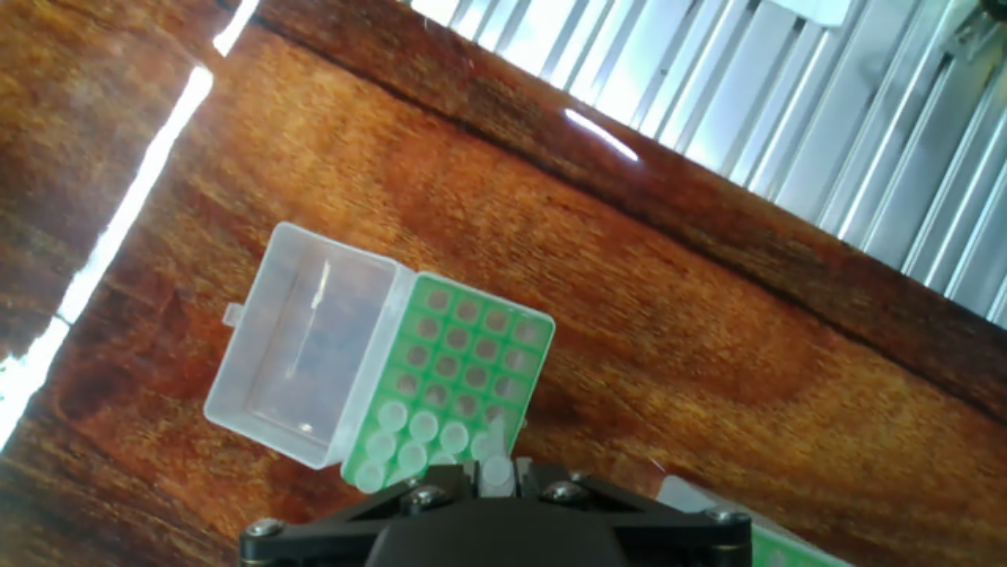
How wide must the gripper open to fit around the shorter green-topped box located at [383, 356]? 11.7 cm
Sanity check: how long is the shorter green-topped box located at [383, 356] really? 18.6 cm
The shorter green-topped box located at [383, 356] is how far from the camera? 40.5 cm
